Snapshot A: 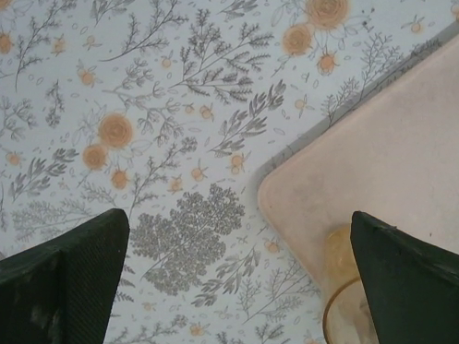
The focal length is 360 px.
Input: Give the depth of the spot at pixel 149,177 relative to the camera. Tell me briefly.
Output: Roughly 16.4 inches from the viewpoint.
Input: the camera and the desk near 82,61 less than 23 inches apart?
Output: Yep.
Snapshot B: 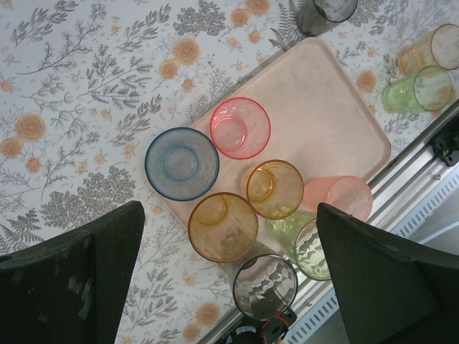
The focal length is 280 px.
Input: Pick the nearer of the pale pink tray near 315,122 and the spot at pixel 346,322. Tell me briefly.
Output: The spot at pixel 346,322, it seems.
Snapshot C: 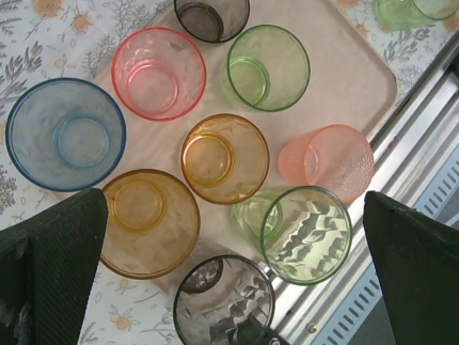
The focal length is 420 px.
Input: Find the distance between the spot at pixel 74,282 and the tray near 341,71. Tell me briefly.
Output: 17.9 inches
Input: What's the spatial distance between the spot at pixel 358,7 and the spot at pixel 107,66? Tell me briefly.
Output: About 12.6 inches apart.
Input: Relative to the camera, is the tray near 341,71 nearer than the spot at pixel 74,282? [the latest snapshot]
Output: Nope.
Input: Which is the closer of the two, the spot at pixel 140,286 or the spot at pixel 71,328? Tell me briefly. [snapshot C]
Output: the spot at pixel 71,328
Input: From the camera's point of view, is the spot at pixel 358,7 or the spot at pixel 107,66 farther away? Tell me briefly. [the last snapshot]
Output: I think the spot at pixel 358,7.
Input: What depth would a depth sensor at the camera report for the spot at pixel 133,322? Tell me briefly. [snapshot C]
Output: 18.1 inches or so.
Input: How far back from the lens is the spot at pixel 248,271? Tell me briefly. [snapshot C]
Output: The depth is 13.8 inches.
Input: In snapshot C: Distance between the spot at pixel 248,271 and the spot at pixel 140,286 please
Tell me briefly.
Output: Just about 6.4 inches.
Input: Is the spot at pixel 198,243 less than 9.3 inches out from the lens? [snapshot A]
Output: Nope.
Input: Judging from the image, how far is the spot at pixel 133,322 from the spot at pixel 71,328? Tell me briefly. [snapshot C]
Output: It's about 14.3 inches.
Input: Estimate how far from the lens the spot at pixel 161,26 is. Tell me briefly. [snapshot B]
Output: It's 17.3 inches away.
